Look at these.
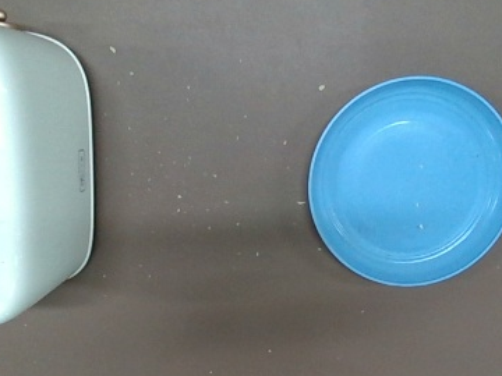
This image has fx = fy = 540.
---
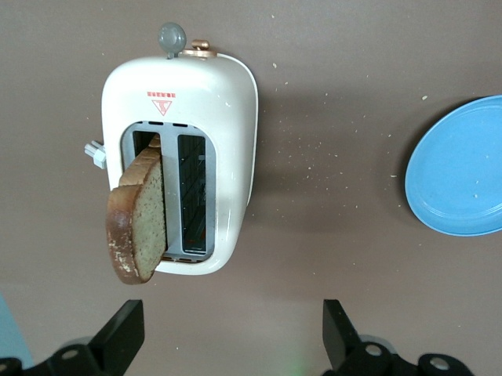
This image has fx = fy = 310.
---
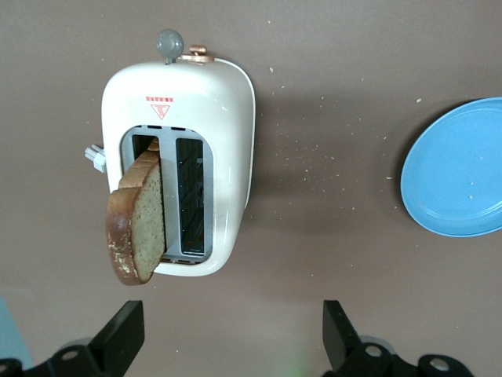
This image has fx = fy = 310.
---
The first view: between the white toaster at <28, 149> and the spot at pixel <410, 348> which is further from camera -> the spot at pixel <410, 348>
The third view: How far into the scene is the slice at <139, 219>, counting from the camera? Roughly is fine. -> about 25 cm
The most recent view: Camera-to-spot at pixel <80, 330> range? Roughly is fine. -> about 63 cm
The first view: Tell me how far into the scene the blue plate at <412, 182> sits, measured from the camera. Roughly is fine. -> about 52 cm
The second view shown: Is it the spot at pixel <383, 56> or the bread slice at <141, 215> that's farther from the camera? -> the spot at pixel <383, 56>
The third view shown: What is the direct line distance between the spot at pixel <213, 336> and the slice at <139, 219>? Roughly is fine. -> about 44 cm
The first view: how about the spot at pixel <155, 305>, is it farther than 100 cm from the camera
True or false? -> false
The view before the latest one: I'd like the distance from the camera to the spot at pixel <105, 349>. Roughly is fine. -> about 11 cm
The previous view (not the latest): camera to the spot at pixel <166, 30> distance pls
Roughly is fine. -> about 25 cm
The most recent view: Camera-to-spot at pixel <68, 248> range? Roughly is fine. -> about 54 cm
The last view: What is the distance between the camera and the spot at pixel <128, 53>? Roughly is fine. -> about 40 cm
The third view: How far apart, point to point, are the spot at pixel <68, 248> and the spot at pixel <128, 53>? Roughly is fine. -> about 36 cm
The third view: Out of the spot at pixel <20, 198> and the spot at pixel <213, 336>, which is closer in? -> the spot at pixel <20, 198>
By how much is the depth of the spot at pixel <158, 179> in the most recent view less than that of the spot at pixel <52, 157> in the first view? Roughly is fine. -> 14 cm
